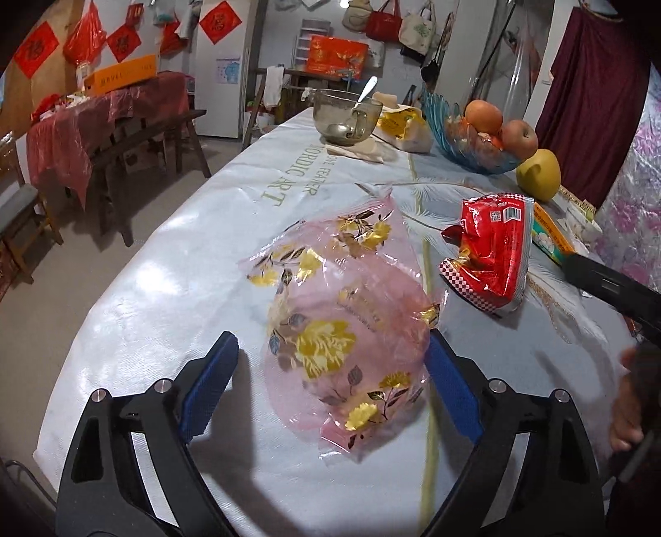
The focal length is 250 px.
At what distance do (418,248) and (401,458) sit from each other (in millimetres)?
162

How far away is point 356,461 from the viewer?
89 mm

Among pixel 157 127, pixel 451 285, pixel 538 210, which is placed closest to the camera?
pixel 451 285

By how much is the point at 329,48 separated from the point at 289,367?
2.316m

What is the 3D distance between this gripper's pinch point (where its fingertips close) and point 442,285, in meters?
0.102

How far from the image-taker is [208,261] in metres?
0.155

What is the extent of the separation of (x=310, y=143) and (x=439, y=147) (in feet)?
1.005

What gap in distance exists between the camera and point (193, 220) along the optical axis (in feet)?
0.591

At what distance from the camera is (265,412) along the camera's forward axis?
0.324 ft

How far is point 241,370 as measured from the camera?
0.110 meters

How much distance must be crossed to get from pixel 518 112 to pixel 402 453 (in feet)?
6.625

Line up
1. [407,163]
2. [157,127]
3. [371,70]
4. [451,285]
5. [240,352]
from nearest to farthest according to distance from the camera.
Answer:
[240,352] → [451,285] → [407,163] → [157,127] → [371,70]

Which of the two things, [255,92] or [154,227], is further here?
[255,92]

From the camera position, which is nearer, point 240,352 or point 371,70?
point 240,352

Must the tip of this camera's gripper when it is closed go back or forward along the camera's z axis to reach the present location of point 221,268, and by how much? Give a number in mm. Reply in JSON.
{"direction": "forward", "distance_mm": 23}

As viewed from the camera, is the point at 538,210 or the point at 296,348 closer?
the point at 296,348

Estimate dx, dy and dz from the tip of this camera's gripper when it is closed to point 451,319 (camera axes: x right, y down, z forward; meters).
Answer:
(0.083, 0.002, 0.028)

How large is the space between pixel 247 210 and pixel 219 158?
2.060 m

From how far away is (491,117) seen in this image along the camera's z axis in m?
0.371

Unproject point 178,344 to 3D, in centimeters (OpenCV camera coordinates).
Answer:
(-7.9, 4.0, 11.0)

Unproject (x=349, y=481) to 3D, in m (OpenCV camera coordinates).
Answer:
(0.008, 0.094, 0.081)

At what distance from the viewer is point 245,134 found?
1927 mm

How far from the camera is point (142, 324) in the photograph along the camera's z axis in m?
0.111

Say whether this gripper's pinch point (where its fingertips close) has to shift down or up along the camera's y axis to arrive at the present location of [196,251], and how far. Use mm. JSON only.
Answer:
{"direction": "up", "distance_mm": 45}

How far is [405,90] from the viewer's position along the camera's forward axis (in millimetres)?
2091

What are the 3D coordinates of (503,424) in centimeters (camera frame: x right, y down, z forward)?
(4.9, 4.5, 4.9)

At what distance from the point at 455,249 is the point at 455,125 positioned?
34.4 cm
